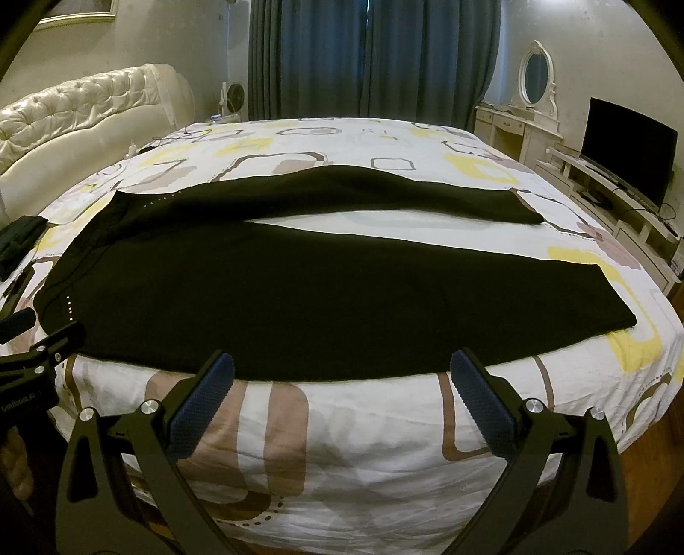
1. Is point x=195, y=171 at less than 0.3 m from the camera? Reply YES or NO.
NO
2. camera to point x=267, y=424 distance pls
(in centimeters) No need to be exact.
14 cm
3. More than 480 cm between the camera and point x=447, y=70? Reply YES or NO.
NO
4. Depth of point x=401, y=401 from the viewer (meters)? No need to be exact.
0.16 m
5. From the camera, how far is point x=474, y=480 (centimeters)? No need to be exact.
11 cm
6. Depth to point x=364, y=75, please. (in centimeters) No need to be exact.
237 cm
